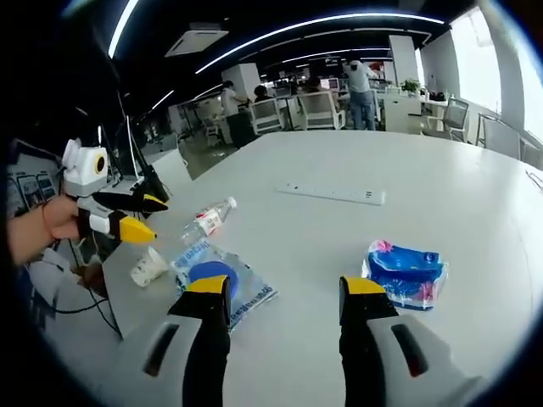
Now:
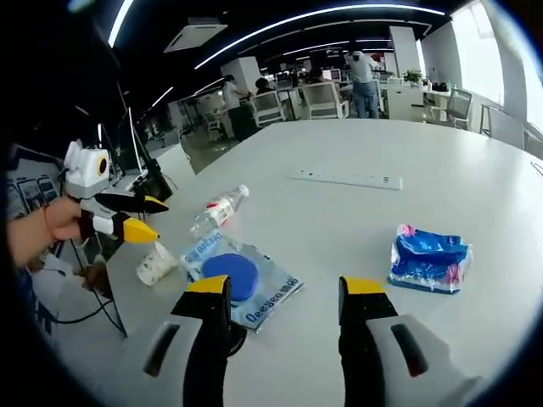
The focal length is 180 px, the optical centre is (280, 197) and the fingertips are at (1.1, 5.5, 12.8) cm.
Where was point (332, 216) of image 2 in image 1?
[312, 230]
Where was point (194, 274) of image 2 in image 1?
[182, 278]
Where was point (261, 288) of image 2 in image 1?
[239, 294]
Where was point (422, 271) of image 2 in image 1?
[393, 287]
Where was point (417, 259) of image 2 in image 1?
[388, 276]
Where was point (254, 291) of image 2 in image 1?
[233, 296]
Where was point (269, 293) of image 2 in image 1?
[245, 299]
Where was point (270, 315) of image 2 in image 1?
[243, 318]
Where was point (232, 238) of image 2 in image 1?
[218, 247]
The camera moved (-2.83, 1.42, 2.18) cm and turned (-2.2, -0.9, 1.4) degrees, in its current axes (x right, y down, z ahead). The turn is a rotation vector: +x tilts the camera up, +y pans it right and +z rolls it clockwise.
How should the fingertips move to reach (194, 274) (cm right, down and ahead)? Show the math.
Same point in image 1: (182, 278)
Lens distortion: too large to triangulate
Depth by eye ≈ 25.3 cm
Right of the camera ≈ -14.3 cm
Down from the camera ≈ 12.7 cm
Offset = (right, down, depth) - fingertips = (-14.3, 12.7, 25.3) - (1.1, 5.5, 12.8) = (-15.4, 7.2, 12.5) cm
Between the fingers? no
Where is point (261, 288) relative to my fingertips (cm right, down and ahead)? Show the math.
Same point in image 1: (239, 294)
Lens distortion: too large to triangulate
Depth by eye ≈ 22.4 cm
Right of the camera ≈ -2.6 cm
Down from the camera ≈ 12.6 cm
Offset = (right, down, depth) - fingertips = (-2.6, 12.6, 22.4) - (1.1, 5.5, 12.8) = (-3.7, 7.1, 9.6) cm
Between the fingers? no
